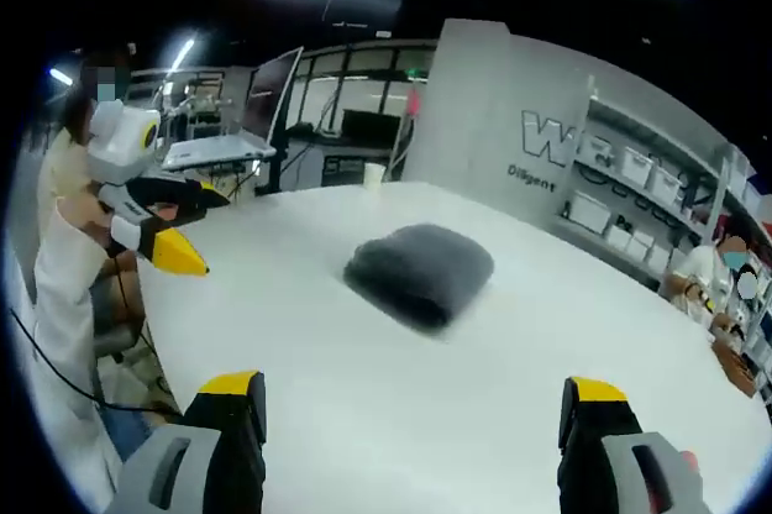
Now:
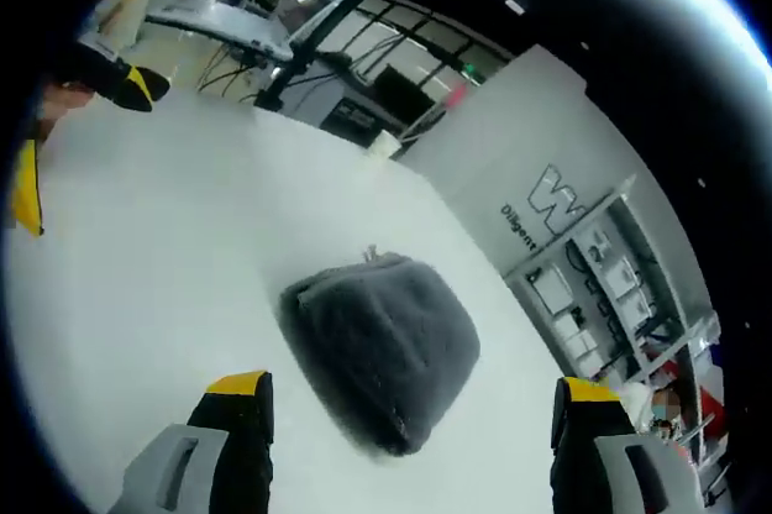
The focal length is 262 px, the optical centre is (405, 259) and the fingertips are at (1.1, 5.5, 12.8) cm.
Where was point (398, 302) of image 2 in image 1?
[411, 243]
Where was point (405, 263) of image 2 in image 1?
[412, 227]
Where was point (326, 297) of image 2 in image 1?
[365, 253]
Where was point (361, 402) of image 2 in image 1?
[412, 306]
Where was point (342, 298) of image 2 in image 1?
[375, 250]
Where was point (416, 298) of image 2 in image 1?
[425, 239]
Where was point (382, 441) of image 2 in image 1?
[432, 321]
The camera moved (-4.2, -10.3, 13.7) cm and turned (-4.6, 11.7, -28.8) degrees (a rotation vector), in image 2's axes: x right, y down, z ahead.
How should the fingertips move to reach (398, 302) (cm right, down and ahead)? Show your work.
Same point in image 1: (411, 243)
Lens distortion: small
With the camera's turn undone = (411, 243) rotated by (4.6, -11.7, 28.8) degrees = (372, 214)
Disparity in y = 214 − 302 = -88 px
Pixels from centre = 214 − 259 = -45 px
Depth = (focal length × move down − pixels from centre × move ahead) ÷ disparity = (262 × (-10.3) − (-45) × 13.7) ÷ (-88) = (-2698.6 − (-616.5)) ÷ (-88) = -2082.1 ÷ (-88) = 23.7 cm
Right of the camera = (x − centre x) × depth ÷ focal length = (398 − 405) × 23.7 ÷ 262 = -0.6 cm
Down from the camera = (y − centre y) × depth ÷ focal length = (302 − 259) × 23.7 ÷ 262 = 3.9 cm
From the fingertips = (right, down, depth) − fingertips = (-0.6, 3.9, 23.7) − (1.1, 5.5, 12.8) = (-1.7, -1.6, 10.9) cm
Is that point where the fingertips would close? no
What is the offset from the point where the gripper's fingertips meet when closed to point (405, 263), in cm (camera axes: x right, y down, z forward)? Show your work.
Same point in image 1: (412, 227)
Lens distortion: small
With the camera's turn undone = (412, 227) rotated by (4.6, -11.7, 28.8) degrees = (380, 200)
Disparity in y = 200 − 263 = -63 px
Pixels from centre = 200 − 259 = -59 px
Depth = (focal length × move down − pixels from centre × move ahead) ÷ disparity = (262 × (-10.3) − (-59) × 13.7) ÷ (-63) = (-2698.6 − (-808.3)) ÷ (-63) = -1890.3 ÷ (-63) = 30.0 cm
Right of the camera = (x − centre x) × depth ÷ focal length = (405 − 405) × 30.0 ÷ 262 = 0.0 cm
Down from the camera = (y − centre y) × depth ÷ focal length = (263 − 259) × 30.0 ÷ 262 = 0.5 cm
From the fingertips = (right, down, depth) − fingertips = (0.0, 0.5, 30.0) − (1.1, 5.5, 12.8) = (-1.1, -5.0, 17.2) cm
Is that point where the fingertips would close? no
